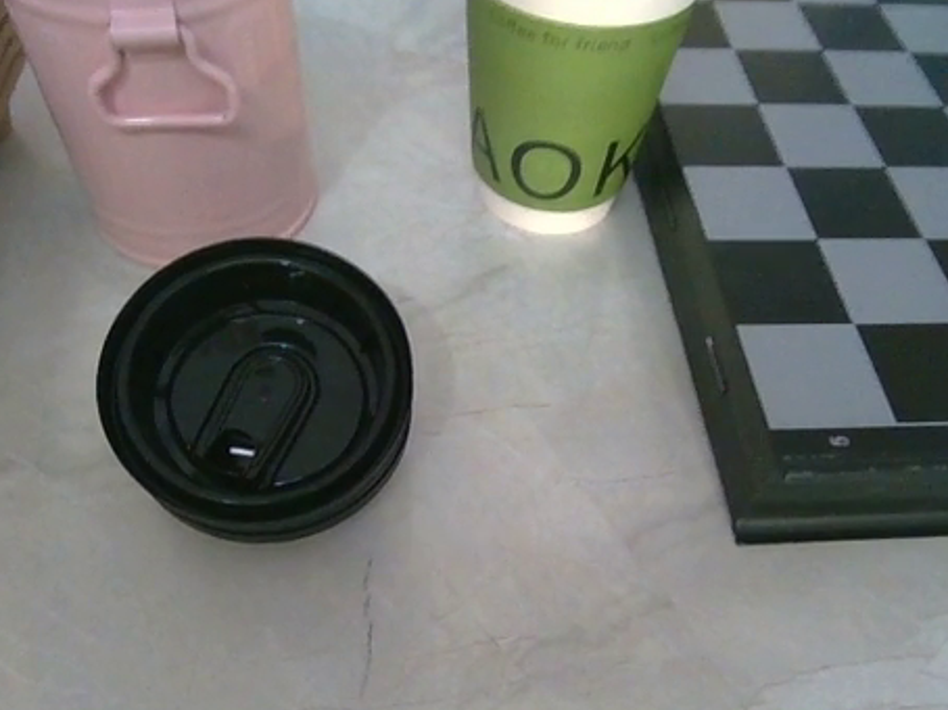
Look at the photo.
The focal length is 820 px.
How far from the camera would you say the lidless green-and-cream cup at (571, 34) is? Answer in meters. 0.260
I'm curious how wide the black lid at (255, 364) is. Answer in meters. 0.089
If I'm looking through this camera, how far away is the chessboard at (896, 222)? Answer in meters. 0.296
